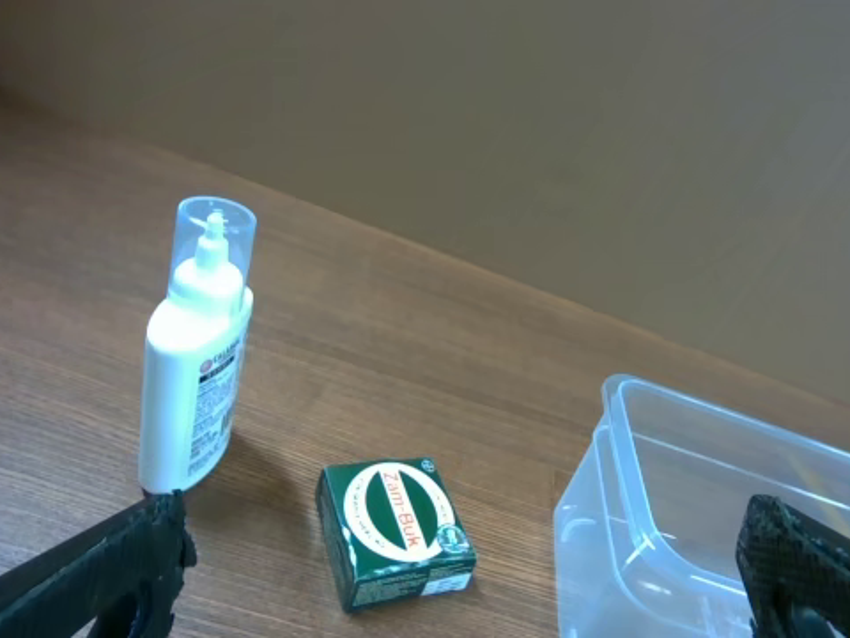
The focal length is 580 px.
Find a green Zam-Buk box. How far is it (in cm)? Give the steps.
Location: (401, 550)
Endpoints: (382, 462), (409, 595)
Span in the image = sqrt((409 - 382)^2 + (595 - 462)^2) = 136 px
Physical span ≈ 6.5 cm
Depth = focal length * physical span / span in the image = 580 * 6.5 / 136 = 27.7 cm
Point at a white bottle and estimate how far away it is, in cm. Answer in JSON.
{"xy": [200, 319], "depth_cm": 22.9}
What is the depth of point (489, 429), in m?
0.398
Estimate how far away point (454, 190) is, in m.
0.594
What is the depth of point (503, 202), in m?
0.594
